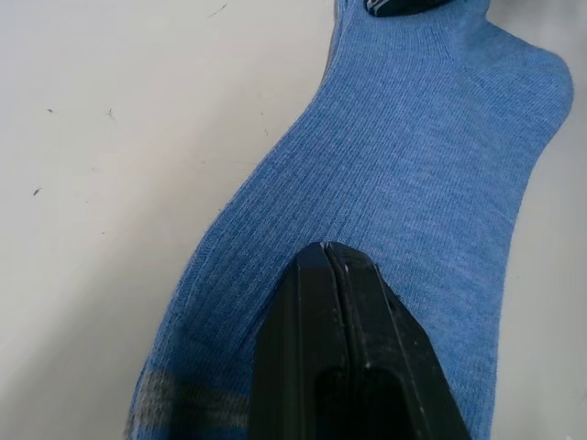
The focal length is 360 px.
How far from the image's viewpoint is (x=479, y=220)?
10.9 cm

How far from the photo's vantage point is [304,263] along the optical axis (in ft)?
0.264

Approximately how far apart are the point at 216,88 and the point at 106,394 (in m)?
0.090

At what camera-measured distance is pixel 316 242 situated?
0.096 m

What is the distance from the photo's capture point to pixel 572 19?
165mm

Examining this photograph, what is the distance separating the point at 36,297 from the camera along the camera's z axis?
0.273 ft

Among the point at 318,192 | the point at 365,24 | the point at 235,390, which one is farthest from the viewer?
the point at 365,24

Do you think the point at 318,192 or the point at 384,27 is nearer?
the point at 318,192

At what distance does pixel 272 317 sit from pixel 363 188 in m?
0.051

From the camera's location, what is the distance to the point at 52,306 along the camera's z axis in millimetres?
83

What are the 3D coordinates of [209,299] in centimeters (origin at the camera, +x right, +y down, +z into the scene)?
(-1.9, 1.8, 8.3)

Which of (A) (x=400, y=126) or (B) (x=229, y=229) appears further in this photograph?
(A) (x=400, y=126)

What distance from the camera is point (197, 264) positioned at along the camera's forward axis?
86mm

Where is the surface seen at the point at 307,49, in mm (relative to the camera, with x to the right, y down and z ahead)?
(5, -59, 126)

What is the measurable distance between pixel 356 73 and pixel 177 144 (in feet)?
0.216

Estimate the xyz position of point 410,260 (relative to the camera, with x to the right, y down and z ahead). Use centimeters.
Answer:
(3.3, 1.2, 10.0)

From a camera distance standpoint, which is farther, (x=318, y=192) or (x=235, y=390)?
(x=318, y=192)

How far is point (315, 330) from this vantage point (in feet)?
0.202

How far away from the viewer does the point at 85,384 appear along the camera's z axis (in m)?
0.076

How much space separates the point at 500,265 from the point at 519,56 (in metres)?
0.099

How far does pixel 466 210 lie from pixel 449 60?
0.068 m

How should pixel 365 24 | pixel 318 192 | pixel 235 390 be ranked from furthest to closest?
1. pixel 365 24
2. pixel 318 192
3. pixel 235 390
